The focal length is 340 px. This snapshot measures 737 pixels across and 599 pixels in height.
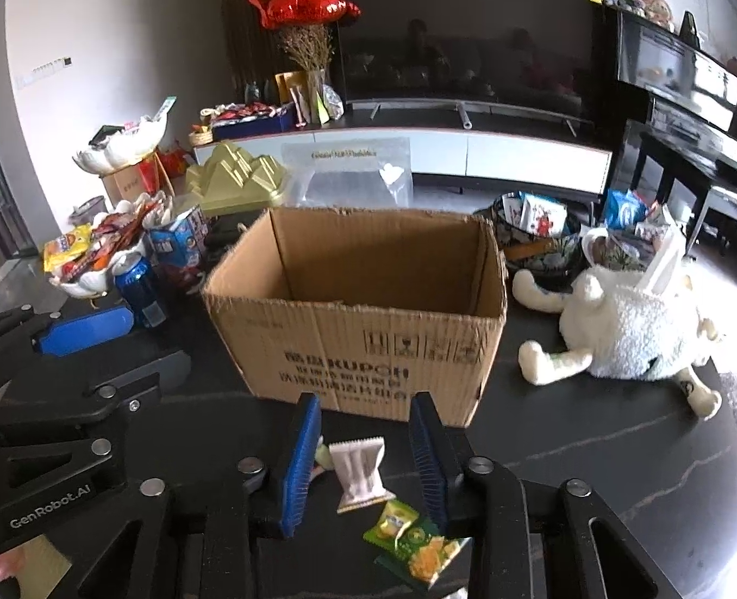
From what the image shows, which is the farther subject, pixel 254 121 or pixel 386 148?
pixel 254 121

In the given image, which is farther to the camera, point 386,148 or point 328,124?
point 328,124

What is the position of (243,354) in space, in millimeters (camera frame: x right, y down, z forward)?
(-113, 50, 286)

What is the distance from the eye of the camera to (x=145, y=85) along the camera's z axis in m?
1.88

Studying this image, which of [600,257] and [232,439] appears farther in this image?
[600,257]

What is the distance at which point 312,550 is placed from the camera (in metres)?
0.23

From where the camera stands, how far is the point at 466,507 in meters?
0.06

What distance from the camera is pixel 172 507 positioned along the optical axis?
0.190 ft

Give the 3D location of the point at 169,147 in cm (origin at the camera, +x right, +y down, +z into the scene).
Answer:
(-170.7, -132.6, 230.3)

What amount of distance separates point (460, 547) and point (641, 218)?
1.816 feet

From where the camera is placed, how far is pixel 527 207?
1.433 ft

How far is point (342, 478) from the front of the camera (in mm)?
262

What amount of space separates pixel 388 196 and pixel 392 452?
0.37 meters

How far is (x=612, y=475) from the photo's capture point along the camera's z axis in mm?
239

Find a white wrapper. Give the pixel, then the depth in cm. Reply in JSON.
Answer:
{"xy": [360, 472], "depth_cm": 26.1}

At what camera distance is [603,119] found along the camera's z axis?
1.13m

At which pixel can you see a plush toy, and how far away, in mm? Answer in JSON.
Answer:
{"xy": [626, 317], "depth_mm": 278}

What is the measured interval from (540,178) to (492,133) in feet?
0.97

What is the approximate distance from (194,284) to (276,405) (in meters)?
0.26
